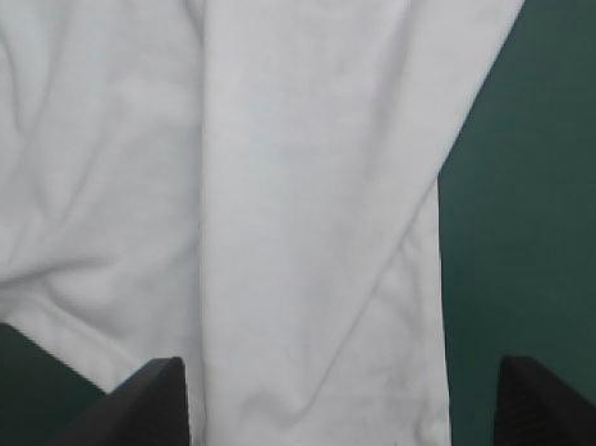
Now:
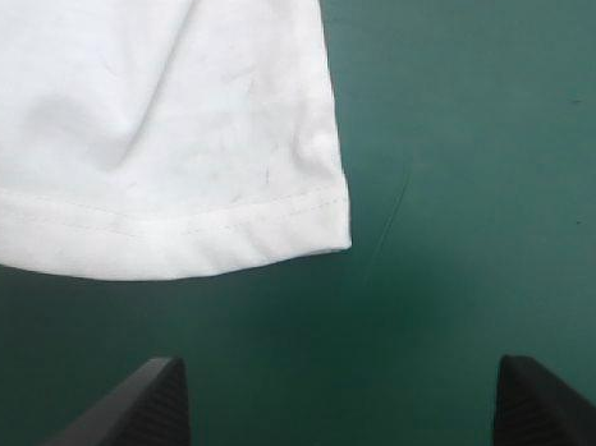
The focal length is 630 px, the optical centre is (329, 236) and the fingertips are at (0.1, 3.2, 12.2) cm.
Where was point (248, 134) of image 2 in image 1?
[384, 414]
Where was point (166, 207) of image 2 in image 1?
out of view
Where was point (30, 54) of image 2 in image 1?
[246, 358]
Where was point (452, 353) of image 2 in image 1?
out of view
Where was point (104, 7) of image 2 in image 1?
[295, 323]
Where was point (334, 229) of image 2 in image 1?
out of view
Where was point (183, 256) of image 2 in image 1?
out of view
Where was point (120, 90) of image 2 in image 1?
[299, 377]
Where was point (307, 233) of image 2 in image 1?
out of view
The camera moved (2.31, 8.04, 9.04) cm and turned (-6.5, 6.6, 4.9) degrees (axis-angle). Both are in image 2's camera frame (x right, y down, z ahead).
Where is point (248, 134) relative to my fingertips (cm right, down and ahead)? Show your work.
In image 1: (384, 414)
Lens distortion: small
Without the rotation = (384, 414) rotated by (6.5, -6.6, -4.9) degrees = (322, 336)
Shift in y = 336 - 134 = 202 px
Pixels from centre = 336 - 236 = 100 px
Depth = (focal length × move down - pixels from centre × move ahead) / shift = (630 × 8.04 - 100 × 9.04) / 202 = (5065.2 - 904) / 202 = 4161.2 / 202 = 20.6 cm
Right of the camera = (x - centre x) × depth / focal length = (248 - 329) × 20.6 / 630 = -2.6 cm
Down from the camera = (y - centre y) × depth / focal length = (134 - 236) × 20.6 / 630 = -3.3 cm
Offset = (right, down, depth) - fingertips = (-2.6, -3.3, 20.6) - (0.1, 3.2, 12.2) = (-2.7, -6.5, 8.4) cm
Would the fingertips close on that exact spot? no
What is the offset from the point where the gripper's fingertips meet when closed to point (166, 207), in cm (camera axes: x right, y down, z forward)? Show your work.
In image 1: out of view, so can't triangulate
Depth by eye ≈ 20.1 cm
Right of the camera = (x - centre x) × depth / focal length = (166 - 329) × 20.1 / 630 = -5.2 cm
Down from the camera = (y - centre y) × depth / focal length = (207 - 236) × 20.1 / 630 = -0.9 cm
Offset = (right, down, depth) - fingertips = (-5.2, -0.9, 20.1) - (0.1, 3.2, 12.2) = (-5.3, -4.1, 7.9) cm
Would the fingertips close on that exact spot? no
